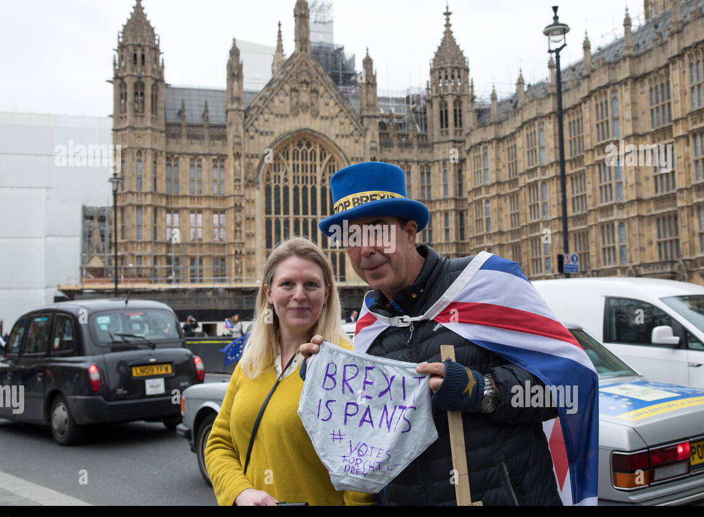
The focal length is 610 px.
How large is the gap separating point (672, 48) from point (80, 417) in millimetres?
26959

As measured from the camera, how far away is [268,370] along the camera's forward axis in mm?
2624

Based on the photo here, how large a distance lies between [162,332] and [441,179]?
36.6 m

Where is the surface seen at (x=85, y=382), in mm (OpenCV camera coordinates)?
(-3465, 1617, 7944)

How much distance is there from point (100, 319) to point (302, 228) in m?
32.2

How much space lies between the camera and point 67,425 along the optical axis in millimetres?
8181

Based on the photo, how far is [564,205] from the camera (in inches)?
594

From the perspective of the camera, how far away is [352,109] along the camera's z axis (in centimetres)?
4222

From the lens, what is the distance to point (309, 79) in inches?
1629

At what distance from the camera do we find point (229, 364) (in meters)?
10.0

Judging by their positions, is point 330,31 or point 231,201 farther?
point 330,31

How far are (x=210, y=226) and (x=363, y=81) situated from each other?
14.6 meters

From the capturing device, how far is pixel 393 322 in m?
2.17

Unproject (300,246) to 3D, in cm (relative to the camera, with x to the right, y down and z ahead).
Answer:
(-23, -5, 265)

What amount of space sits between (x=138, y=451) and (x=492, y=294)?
7146mm

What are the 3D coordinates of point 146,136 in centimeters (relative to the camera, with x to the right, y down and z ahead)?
(-1277, -760, 3803)

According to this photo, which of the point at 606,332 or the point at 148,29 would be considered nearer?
the point at 606,332

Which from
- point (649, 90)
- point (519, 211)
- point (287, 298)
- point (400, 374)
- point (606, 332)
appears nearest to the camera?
point (400, 374)

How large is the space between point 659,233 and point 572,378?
2792cm

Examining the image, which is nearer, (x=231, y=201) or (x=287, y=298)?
(x=287, y=298)

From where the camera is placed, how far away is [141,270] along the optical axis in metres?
38.0

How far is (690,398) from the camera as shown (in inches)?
163

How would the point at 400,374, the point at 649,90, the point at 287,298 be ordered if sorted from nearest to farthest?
the point at 400,374, the point at 287,298, the point at 649,90
